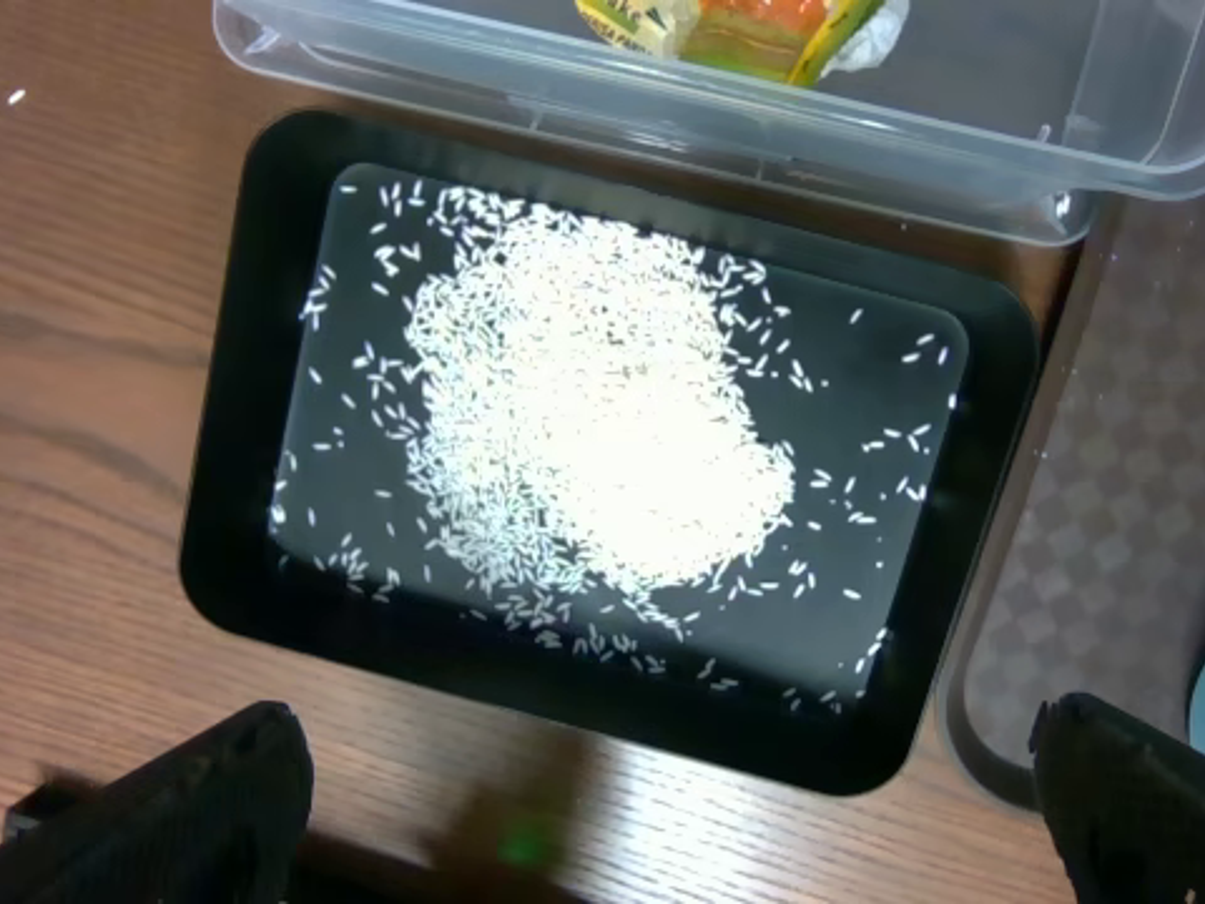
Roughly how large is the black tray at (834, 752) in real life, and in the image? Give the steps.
Physical size ≈ 28.5 cm
Opposite edges: (215, 358), (974, 552)
Apparent size = √((974 - 215)² + (552 - 358)²) = 783 px
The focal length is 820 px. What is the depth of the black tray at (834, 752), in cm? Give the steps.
Distance = focal length × physical size / apparent size = 820 × 28.5 / 783 = 29.8 cm
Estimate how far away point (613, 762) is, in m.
0.333
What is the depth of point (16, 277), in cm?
32.3
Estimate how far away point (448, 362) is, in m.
0.314
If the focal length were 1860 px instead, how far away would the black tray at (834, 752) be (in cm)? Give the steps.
Distance = focal length × physical size / apparent size = 1860 × 28.5 / 783 = 67.7 cm
